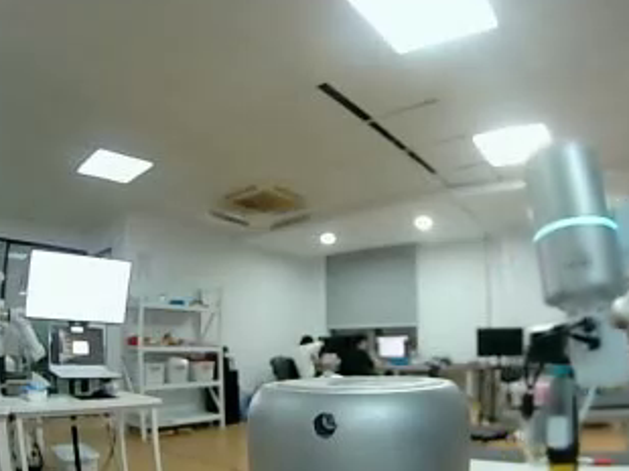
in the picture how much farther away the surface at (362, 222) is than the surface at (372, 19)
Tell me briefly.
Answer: It's 321 cm deeper.
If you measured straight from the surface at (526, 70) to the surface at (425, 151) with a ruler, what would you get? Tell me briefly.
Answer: Roughly 132 cm.
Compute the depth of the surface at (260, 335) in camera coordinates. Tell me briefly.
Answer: Roughly 583 cm from the viewpoint.
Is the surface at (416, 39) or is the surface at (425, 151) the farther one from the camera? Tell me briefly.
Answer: I think the surface at (425, 151).
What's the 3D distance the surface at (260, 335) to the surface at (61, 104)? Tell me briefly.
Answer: My estimate is 411 cm.
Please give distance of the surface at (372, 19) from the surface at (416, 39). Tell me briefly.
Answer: About 29 cm, straight-line.
